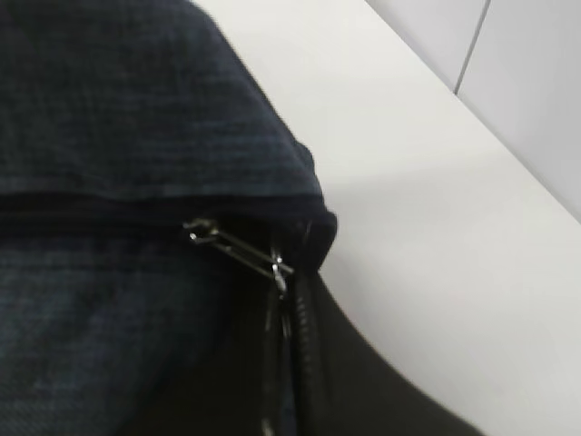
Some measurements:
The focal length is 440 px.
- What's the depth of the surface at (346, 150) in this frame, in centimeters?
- About 37.0 centimeters
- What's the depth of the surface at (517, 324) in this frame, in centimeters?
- About 27.4 centimeters
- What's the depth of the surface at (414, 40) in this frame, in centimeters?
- About 48.6 centimeters
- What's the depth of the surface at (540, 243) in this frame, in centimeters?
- About 31.3 centimeters
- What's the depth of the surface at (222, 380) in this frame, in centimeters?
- About 6.9 centimeters
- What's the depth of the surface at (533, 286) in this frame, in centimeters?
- About 29.1 centimeters
